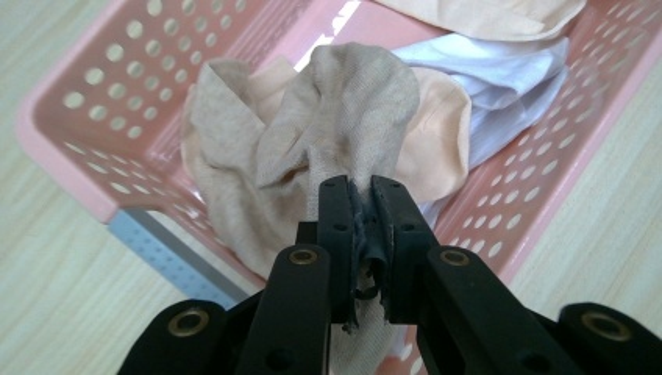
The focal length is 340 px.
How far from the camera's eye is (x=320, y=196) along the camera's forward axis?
0.098m

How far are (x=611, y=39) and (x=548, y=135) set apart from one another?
6.8 centimetres

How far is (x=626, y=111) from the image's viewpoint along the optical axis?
0.226 m

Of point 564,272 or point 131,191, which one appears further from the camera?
point 564,272

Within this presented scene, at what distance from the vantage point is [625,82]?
0.143m

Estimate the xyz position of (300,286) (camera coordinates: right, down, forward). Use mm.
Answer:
(-6, 19, 64)

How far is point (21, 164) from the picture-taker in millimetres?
230

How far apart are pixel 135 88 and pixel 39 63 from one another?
11.7 centimetres

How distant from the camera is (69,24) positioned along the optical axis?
9.57 inches

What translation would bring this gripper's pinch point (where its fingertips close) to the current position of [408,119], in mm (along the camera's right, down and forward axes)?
(19, -33, 13)

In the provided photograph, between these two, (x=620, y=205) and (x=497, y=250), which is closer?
(x=497, y=250)

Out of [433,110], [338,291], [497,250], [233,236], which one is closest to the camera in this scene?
[338,291]

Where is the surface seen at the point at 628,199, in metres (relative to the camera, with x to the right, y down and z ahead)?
(0.193, 0.007, 0.218)

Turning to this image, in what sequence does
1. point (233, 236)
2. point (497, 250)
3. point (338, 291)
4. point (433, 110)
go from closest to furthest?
point (338, 291) → point (497, 250) → point (233, 236) → point (433, 110)

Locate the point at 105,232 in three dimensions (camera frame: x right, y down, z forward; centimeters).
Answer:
(-15.0, 2.9, 22.3)

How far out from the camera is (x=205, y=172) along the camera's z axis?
0.187 metres

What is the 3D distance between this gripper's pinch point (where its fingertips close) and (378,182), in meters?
0.011

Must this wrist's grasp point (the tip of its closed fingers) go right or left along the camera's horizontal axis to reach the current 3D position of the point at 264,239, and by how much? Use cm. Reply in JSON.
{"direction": "left", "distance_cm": 4.3}

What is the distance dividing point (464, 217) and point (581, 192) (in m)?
0.087

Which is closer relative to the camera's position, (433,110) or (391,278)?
(391,278)

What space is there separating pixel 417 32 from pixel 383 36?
0.94 inches

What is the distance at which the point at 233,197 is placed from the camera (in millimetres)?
175

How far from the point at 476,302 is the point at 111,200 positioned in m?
0.144

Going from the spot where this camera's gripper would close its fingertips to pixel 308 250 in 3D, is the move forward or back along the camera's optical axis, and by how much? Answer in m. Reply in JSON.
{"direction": "back", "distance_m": 0.038}

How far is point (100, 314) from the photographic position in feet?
0.709

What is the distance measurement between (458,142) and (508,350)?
0.512ft

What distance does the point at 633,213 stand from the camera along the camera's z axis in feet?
0.711
